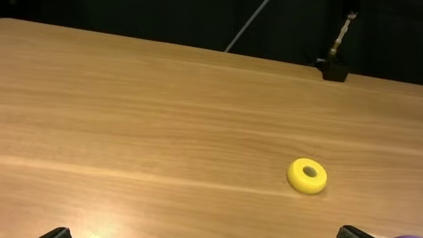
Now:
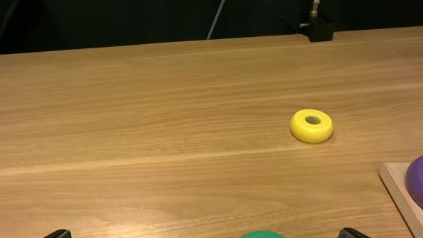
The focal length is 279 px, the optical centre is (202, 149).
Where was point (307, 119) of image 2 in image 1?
[304, 169]
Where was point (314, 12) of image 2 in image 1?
[333, 50]
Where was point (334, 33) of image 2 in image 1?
[348, 75]
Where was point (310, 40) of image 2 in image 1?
[323, 78]
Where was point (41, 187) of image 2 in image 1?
[39, 185]
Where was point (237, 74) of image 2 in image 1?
[248, 101]
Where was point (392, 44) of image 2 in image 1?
[399, 100]
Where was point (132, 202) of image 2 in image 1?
[126, 221]
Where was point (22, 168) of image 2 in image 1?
[22, 160]
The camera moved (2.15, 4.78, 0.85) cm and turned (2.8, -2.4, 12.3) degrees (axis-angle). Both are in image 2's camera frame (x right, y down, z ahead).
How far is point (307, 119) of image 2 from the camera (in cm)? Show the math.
Same point in image 1: (304, 169)
Lens distortion: small
Without the rotation = (304, 169) rotated by (-2.8, 2.4, -12.3) degrees = (321, 159)
Shift in y = 159 - 119 = 40 px
Pixels from centre = 159 - 149 = 10 px
Depth = (focal length * move down - pixels from centre * move ahead) / shift = (279 * 4.78 - 10 * 0.85) / 40 = (1333.62 - 8.5) / 40 = 1325.12 / 40 = 33.1 cm
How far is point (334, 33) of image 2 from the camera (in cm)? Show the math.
Same point in image 1: (348, 75)
Lens distortion: small
Without the rotation = (348, 75) rotated by (-2.8, 2.4, -12.3) degrees = (343, 57)
Shift in y = 57 - 33 = 24 px
Pixels from centre = 57 - 149 = -92 px
Depth = (focal length * move down - pixels from centre * move ahead) / shift = (279 * 4.78 - (-92) * 0.85) / 24 = (1333.62 - (-78.2)) / 24 = 1411.82 / 24 = 58.8 cm
